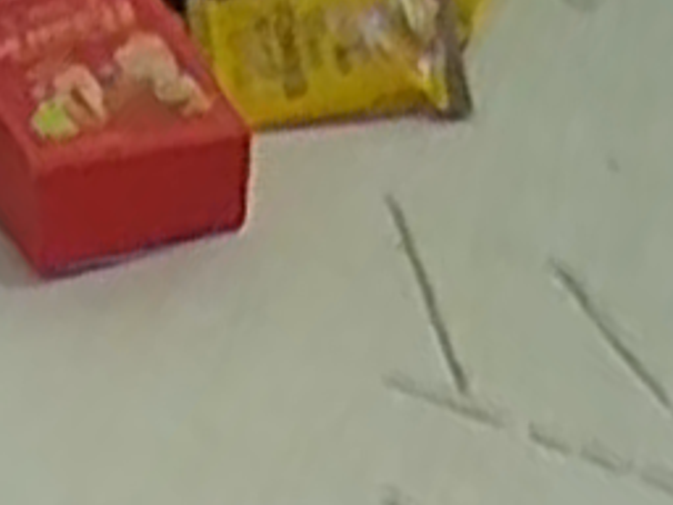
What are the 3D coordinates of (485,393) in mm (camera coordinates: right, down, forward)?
(41, 39, 575)

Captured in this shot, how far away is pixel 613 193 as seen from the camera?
25.84 inches

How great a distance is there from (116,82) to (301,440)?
0.140 meters

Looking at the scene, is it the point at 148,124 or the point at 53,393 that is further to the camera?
the point at 148,124

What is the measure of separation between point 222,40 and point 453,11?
3.24 inches

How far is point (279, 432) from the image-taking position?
56.2 centimetres

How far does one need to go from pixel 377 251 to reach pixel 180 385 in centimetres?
8.5

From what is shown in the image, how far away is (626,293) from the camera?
23.81 inches

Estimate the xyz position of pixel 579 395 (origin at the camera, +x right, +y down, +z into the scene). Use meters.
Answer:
(0.067, 0.040, 0.570)

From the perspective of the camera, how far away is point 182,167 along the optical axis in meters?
0.621

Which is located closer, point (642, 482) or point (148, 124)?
point (642, 482)

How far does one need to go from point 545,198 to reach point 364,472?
0.145 meters

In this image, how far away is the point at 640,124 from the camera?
0.679 m

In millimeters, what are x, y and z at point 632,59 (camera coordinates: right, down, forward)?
(100, -65, 705)

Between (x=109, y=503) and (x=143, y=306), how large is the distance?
0.086 m

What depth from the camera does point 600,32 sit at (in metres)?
0.731

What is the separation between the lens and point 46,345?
579 millimetres

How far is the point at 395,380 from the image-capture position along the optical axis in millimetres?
584

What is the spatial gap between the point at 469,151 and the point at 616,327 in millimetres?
100

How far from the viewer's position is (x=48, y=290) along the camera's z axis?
0.600 meters
